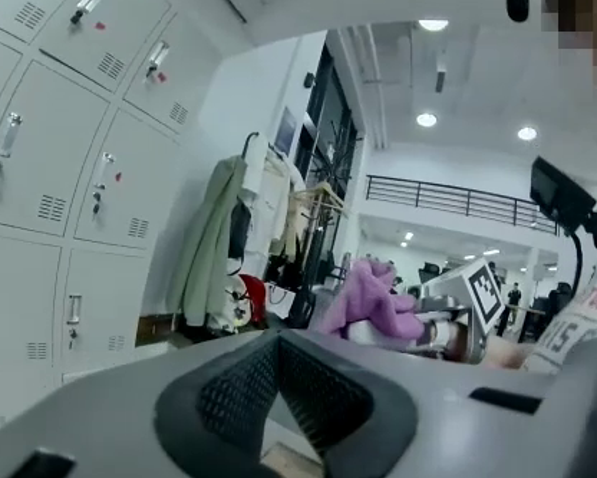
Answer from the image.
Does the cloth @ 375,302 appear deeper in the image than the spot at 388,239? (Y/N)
N
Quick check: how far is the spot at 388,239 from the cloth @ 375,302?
Looks like 6.91 metres.
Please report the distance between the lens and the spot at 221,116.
Its depth is about 1.35 metres.
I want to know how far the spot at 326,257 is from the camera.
The spot at 326,257 sits about 5.11 metres away.
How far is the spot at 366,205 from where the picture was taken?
Its depth is about 6.33 metres.
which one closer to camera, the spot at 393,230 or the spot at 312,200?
Pretty sure it's the spot at 312,200.
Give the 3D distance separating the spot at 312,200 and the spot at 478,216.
Somewhere around 6.46 metres.
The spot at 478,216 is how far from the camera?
It's about 5.39 metres away.
